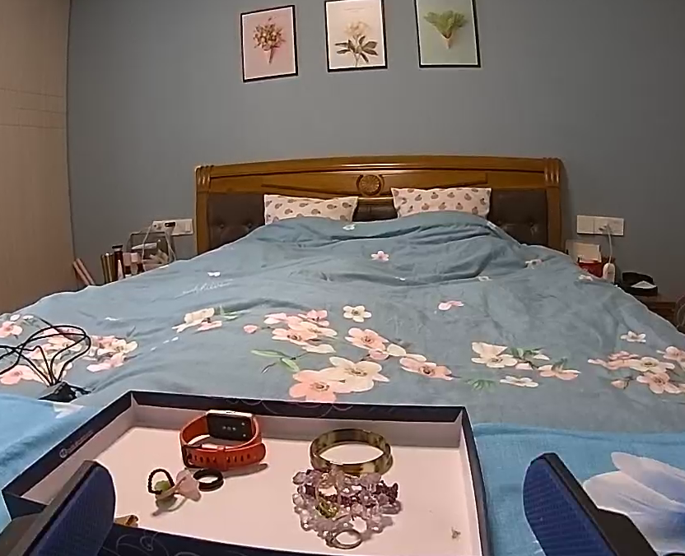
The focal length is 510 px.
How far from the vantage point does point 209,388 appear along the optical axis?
63.6 centimetres

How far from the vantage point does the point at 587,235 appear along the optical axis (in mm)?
2264

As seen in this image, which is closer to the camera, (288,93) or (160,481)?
(160,481)

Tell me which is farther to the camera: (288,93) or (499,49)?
(288,93)

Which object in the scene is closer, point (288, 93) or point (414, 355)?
point (414, 355)

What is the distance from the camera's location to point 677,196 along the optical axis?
2.130 m

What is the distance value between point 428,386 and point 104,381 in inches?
19.97

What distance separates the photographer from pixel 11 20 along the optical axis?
212.4 centimetres

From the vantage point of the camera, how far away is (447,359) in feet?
2.866

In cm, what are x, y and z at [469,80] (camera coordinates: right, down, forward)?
(61.4, -95.8, 225.5)

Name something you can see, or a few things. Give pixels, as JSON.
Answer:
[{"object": "orange-strapped watch", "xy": [224, 442]}, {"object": "purple beaded bracelet", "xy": [347, 496]}]

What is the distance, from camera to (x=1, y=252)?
2243 millimetres

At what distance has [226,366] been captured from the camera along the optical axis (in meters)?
0.687

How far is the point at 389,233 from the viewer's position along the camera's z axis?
2073 millimetres

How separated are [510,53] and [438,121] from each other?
50.8 centimetres

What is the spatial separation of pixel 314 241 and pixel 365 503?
1808mm

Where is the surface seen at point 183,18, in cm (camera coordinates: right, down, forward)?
(-86.3, -147.6, 247.2)

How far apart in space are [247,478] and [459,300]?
100.6 cm
